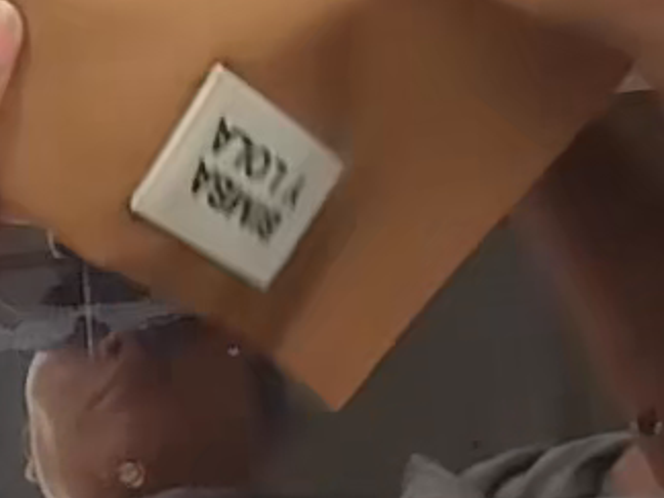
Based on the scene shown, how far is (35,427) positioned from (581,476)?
0.346 metres

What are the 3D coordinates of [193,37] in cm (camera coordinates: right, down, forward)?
(-3.4, -5.1, 27.3)

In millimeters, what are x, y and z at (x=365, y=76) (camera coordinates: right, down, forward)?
(8, -46, 308)

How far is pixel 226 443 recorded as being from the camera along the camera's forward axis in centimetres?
69.6

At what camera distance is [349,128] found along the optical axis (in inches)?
12.39

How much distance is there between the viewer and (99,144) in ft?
0.890

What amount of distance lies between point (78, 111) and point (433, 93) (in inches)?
4.11

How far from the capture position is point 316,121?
12.07 inches

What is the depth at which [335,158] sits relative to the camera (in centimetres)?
31.7

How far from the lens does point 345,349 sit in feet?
1.149

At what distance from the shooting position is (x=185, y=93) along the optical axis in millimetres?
276

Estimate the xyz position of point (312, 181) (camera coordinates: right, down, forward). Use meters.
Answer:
(-0.006, -0.019, 0.314)

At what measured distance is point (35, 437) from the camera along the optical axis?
72.1 centimetres

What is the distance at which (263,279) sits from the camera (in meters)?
0.317
